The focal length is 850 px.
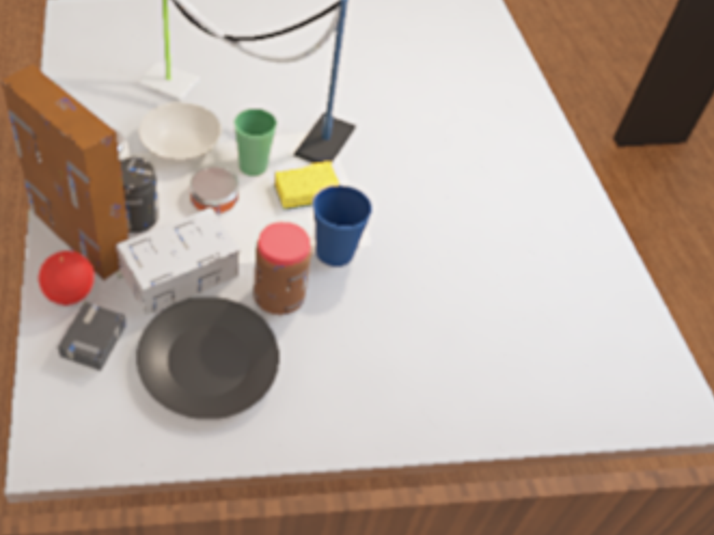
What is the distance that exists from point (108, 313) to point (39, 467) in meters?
0.240

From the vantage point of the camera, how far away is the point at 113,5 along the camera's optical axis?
1.734m

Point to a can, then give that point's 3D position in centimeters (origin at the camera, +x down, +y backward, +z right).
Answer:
(214, 190), at (-12.7, -138.9, -23.8)

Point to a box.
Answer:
(180, 262)

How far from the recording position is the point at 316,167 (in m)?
1.456

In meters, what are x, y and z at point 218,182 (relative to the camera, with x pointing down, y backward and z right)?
(-0.142, -1.402, -0.233)

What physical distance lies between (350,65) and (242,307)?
2.095ft

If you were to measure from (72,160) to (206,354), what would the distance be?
341mm

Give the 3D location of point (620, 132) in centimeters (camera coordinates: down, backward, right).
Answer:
(-38.2, -253.3, 71.1)

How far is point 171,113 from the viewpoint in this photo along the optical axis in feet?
4.931

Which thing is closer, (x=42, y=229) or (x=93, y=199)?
(x=93, y=199)

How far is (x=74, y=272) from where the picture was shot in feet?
3.949

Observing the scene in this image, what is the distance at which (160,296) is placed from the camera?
1246 millimetres

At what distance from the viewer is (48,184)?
1226 mm

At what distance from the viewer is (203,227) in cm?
129.4

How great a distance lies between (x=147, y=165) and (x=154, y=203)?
0.212 feet

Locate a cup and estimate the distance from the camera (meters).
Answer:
(339, 212), 1.366 meters

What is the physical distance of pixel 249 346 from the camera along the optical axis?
4.093 feet
